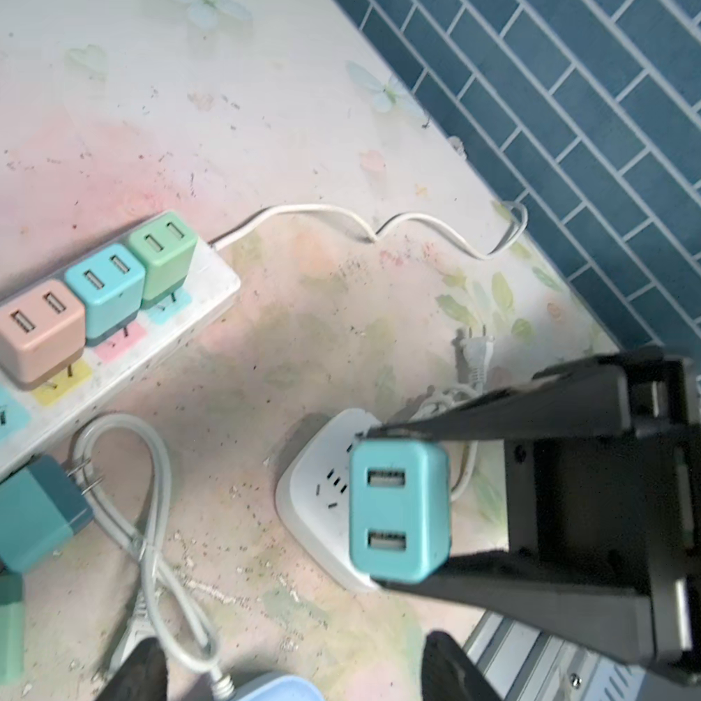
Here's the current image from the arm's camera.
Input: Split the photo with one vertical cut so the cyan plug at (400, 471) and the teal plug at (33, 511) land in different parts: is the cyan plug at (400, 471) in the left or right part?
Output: right
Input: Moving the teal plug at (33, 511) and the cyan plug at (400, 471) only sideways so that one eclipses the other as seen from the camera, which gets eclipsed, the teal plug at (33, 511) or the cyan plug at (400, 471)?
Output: the teal plug
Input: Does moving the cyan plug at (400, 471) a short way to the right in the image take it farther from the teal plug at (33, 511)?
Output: yes
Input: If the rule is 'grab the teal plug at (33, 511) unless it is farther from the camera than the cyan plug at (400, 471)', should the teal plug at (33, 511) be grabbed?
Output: no
